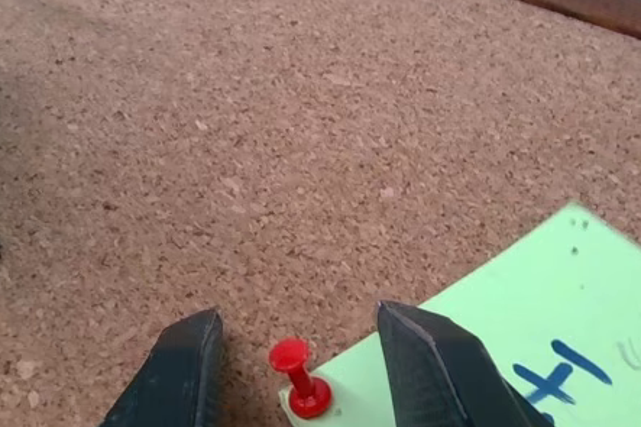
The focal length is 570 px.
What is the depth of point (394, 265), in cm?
11.7
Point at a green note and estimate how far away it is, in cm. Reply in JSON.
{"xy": [543, 369], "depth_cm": 9.9}
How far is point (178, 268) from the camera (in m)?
0.121
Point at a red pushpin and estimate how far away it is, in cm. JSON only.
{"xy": [297, 379], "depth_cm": 9.6}
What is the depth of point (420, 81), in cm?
15.5
